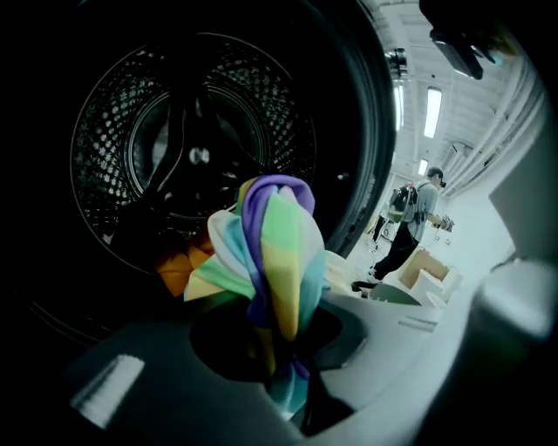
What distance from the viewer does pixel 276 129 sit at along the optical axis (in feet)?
1.273

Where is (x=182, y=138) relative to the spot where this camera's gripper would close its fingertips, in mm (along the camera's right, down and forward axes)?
(-305, -320, 211)

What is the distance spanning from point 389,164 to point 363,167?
0.072 metres

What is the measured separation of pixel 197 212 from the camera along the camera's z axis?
481 mm

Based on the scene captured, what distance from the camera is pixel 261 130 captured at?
0.442 metres

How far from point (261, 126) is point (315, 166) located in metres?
0.363

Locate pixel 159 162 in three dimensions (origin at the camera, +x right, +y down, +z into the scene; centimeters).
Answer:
(-38.0, -19.5, 32.3)

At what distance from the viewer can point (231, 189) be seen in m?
0.525

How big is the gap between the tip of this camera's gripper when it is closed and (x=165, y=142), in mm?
510

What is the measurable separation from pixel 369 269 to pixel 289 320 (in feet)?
7.532

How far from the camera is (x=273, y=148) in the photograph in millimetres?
460

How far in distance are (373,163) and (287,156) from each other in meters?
0.307

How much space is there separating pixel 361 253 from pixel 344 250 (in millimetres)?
2512

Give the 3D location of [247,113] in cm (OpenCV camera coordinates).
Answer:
(-10.9, -40.4, 40.1)

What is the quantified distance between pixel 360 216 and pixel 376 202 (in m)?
0.040

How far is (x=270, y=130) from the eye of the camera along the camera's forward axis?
41.2cm

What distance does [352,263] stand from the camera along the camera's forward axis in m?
1.769

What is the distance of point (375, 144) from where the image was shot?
13.5 cm

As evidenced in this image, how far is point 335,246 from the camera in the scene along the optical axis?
20.9cm

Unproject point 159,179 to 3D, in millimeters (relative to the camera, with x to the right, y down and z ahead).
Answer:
(-398, -144, 350)
